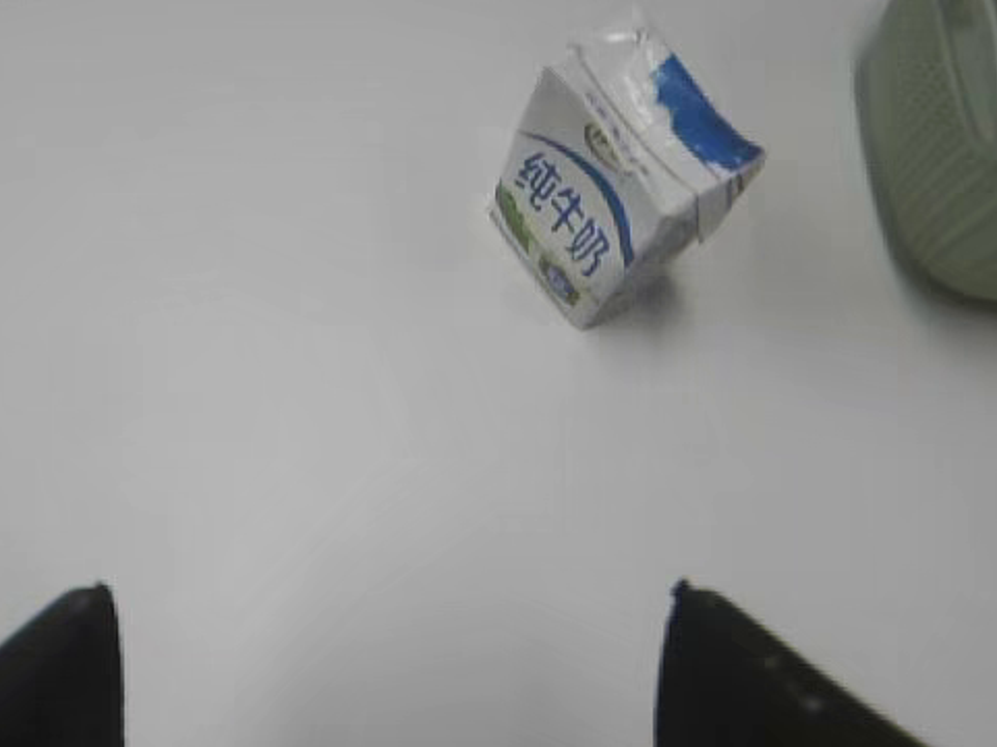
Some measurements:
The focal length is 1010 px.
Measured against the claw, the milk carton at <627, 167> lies right.
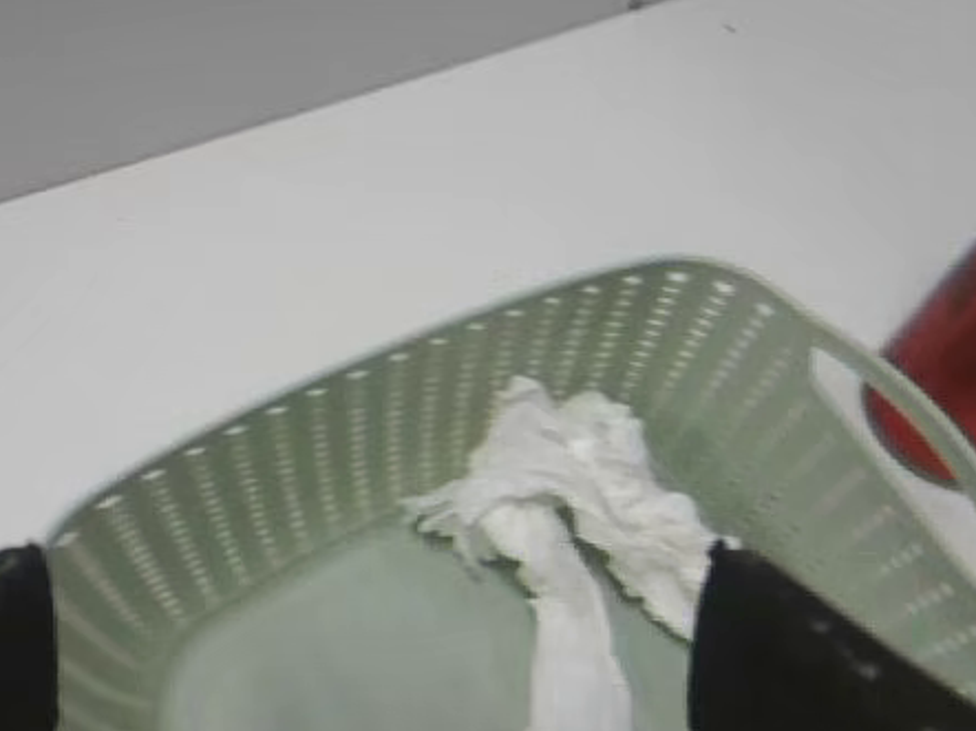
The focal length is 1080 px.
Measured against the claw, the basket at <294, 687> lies left.
